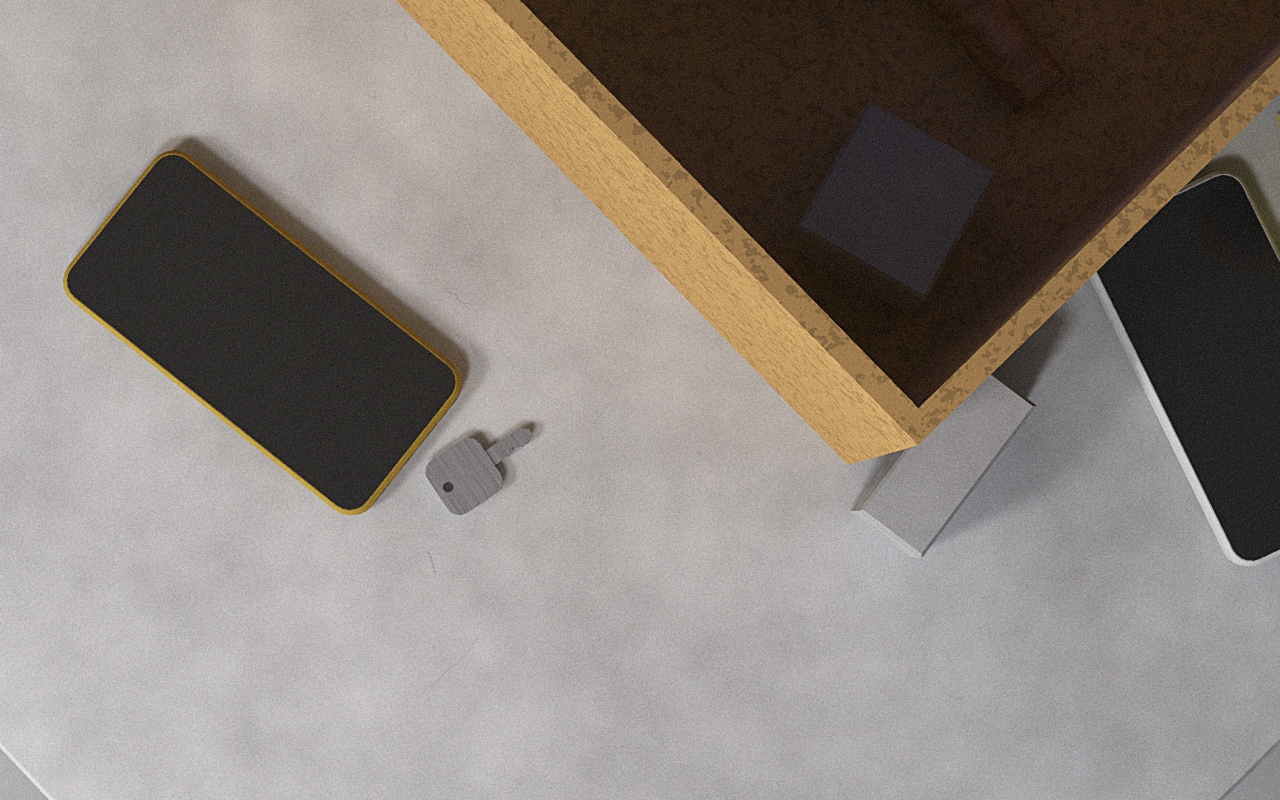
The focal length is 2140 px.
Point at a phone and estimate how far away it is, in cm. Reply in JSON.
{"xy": [1209, 351], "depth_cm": 80.8}
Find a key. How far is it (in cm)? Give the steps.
Location: (472, 471)
Endpoints: (467, 438), (501, 487)
Apparent span = √((501 − 467)² + (487 − 438)²) = 60 px
Actual span ≈ 2.3 cm
Depth = focal length × actual span ÷ apparent span = 2140 × 2.3 ÷ 60 = 82.0 cm
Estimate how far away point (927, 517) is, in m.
0.776
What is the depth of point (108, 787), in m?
0.811
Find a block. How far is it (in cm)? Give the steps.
Location: (891, 208)
Endpoints: (851, 280), (932, 137)
Apparent span = √((932 − 851)² + (280 − 137)²) = 164 px
Actual span ≈ 6.2 cm
Depth = focal length × actual span ÷ apparent span = 2140 × 6.2 ÷ 164 = 80.9 cm
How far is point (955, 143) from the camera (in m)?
0.819
